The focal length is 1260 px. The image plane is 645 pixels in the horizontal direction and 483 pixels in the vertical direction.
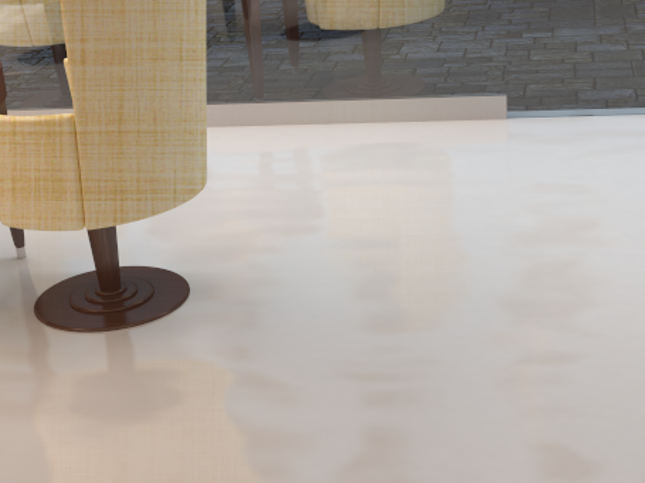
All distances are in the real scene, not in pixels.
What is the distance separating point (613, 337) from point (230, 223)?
153 centimetres

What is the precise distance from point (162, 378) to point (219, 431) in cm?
34

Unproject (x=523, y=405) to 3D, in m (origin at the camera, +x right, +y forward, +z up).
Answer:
(0.48, 3.03, -0.40)

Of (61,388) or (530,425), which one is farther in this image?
(61,388)

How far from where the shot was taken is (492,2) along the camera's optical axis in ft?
16.8

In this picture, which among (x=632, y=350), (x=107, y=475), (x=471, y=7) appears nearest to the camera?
(x=107, y=475)

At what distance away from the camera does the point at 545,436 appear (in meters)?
2.89

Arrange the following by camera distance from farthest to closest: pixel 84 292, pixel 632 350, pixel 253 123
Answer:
pixel 253 123, pixel 84 292, pixel 632 350

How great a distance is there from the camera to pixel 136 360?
3412 millimetres

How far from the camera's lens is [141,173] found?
3.37 m

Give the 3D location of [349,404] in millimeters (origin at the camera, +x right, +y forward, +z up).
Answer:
(66, 3098, -403)

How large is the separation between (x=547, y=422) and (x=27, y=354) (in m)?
1.46

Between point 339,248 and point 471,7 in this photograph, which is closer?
point 339,248

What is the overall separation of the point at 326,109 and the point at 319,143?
29cm

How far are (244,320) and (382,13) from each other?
6.68ft

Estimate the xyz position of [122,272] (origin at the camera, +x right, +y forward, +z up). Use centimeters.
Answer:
(-64, 399, -10)

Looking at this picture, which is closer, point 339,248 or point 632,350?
point 632,350

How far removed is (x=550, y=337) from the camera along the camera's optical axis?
11.0ft

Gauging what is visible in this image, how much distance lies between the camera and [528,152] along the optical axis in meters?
4.84

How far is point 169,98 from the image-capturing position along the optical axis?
3.36 meters

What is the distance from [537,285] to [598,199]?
75 cm

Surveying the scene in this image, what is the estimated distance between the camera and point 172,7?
10.8ft

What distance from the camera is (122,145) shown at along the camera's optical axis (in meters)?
3.31
